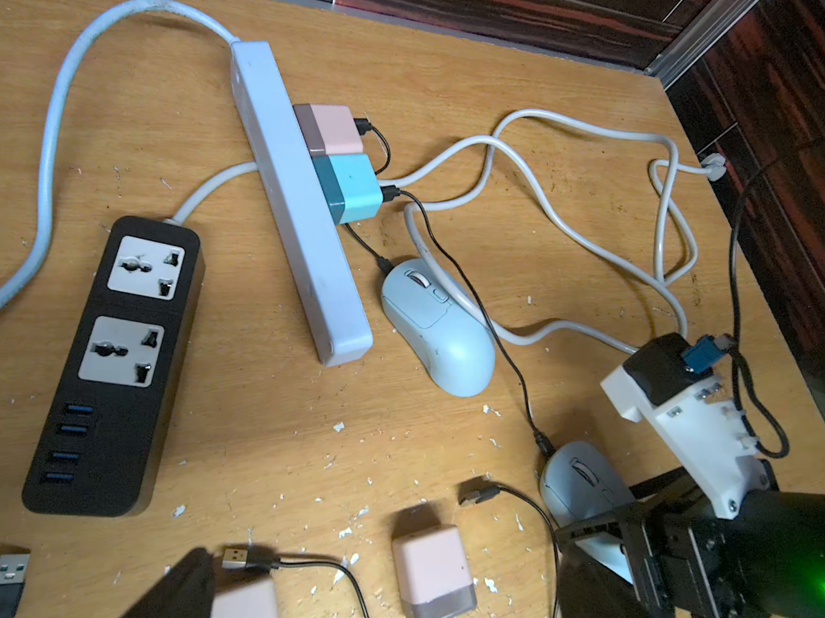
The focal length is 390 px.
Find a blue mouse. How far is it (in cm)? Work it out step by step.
Pixel: (447, 337)
Endpoints: (396, 267), (484, 388)
Size in pixels = √((484 - 396)² + (388 - 267)²) = 150 px
Actual size ≈ 10.6 cm
Distance from the camera = focal length · actual size / size in pixels = 390 · 10.6 / 150 = 27.6 cm
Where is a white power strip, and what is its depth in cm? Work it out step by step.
Pixel: (338, 325)
Endpoints: (245, 41), (350, 361)
Size in pixels = √((350 - 245)² + (361 - 41)²) = 337 px
Actual size ≈ 22.3 cm
Distance from the camera = focal length · actual size / size in pixels = 390 · 22.3 / 337 = 25.8 cm
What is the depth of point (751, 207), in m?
0.511
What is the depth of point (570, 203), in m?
0.415
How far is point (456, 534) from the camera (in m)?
0.247
